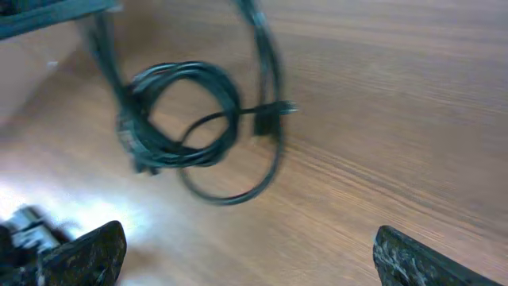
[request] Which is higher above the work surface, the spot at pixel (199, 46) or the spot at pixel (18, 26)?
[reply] spot at pixel (18, 26)
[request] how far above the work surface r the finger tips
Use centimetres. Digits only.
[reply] 29.4
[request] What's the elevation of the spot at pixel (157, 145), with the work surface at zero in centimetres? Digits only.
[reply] 22.5
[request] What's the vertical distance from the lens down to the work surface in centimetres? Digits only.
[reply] 38.9
